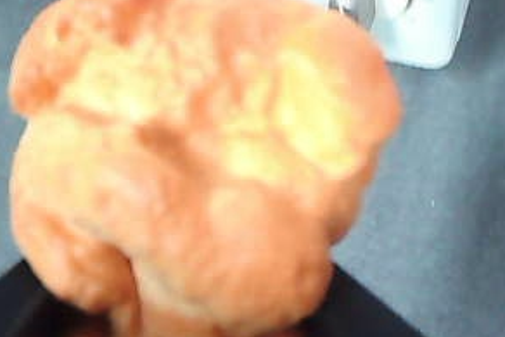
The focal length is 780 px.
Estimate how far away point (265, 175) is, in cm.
9.3
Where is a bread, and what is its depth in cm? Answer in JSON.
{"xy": [210, 125], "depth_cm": 9.5}
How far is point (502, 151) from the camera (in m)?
0.318
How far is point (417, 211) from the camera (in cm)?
31.4
